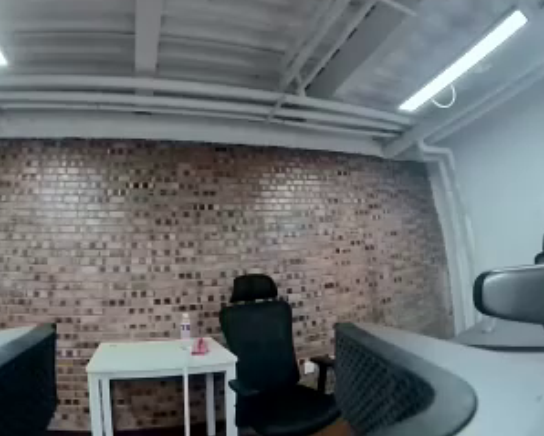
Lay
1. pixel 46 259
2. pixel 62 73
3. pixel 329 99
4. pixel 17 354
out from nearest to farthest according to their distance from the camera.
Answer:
pixel 17 354, pixel 46 259, pixel 62 73, pixel 329 99

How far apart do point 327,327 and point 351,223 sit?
100.0cm

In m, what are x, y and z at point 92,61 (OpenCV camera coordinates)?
(-1.339, -1.250, 1.630)

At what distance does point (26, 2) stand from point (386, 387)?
2.25 metres

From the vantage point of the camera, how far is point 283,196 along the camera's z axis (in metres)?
2.48

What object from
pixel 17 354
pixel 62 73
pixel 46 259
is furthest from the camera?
pixel 62 73

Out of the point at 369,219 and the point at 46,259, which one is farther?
the point at 369,219

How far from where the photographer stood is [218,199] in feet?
7.18

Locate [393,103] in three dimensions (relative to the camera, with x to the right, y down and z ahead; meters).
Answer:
(1.466, -1.300, 3.103)

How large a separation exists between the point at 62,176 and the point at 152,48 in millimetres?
1160

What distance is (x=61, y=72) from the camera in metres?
1.62

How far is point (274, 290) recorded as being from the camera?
185.5 centimetres

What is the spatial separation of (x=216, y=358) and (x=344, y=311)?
4.710 feet

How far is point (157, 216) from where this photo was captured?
1933mm

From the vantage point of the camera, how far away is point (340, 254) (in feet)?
8.58

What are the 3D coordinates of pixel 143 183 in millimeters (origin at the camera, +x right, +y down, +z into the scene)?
(-974, -266, 1929)

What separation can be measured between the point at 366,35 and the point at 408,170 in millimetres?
1949

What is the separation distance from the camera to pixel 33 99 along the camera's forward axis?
133.6 cm

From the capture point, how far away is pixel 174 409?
1670 millimetres

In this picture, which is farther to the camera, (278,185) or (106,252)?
(278,185)

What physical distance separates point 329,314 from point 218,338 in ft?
3.30

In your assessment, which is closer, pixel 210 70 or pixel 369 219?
pixel 210 70

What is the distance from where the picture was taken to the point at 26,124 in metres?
1.54
